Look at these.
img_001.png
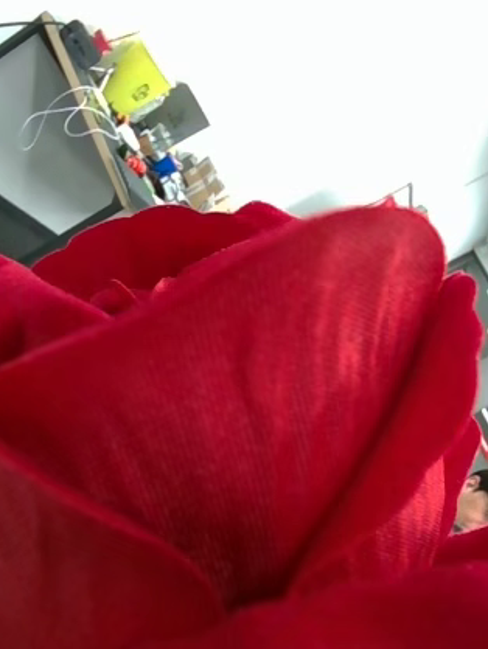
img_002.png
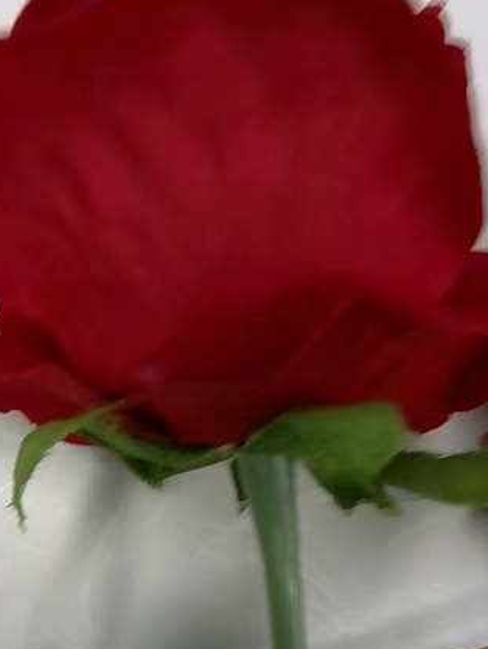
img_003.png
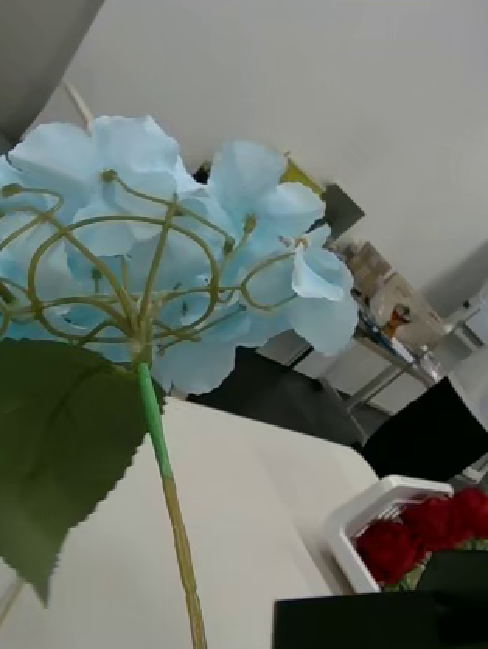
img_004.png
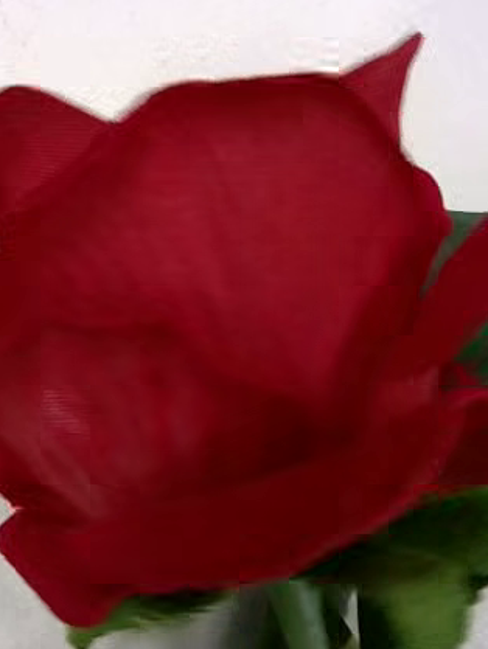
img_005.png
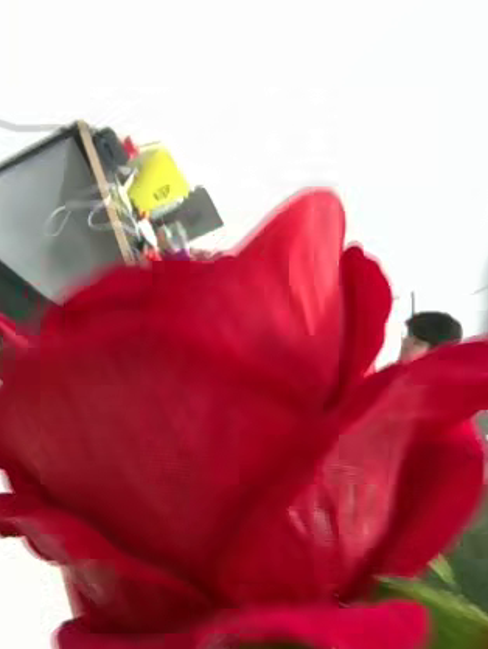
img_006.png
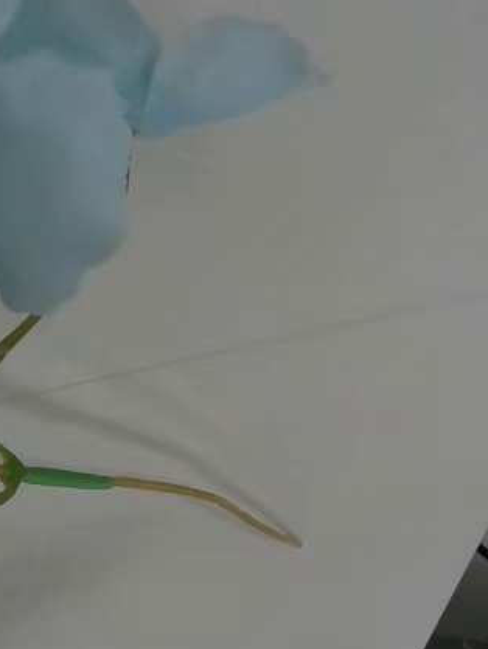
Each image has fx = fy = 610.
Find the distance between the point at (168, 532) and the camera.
0.2 m.
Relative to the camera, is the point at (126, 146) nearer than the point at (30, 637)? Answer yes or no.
Yes.
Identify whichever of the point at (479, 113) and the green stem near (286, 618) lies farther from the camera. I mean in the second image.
The point at (479, 113).
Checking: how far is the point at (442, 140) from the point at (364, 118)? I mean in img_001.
0.8 m.
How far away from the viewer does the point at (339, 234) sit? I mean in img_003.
2.7 m.
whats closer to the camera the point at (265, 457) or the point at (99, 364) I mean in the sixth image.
The point at (99, 364).
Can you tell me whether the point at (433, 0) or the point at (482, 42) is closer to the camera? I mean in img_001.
The point at (433, 0).
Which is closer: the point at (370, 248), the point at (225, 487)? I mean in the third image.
The point at (225, 487).
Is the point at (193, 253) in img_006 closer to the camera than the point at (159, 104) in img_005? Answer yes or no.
Yes.
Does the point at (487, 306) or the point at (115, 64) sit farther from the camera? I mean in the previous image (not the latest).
The point at (487, 306).
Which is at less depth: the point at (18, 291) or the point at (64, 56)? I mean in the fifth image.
The point at (64, 56).
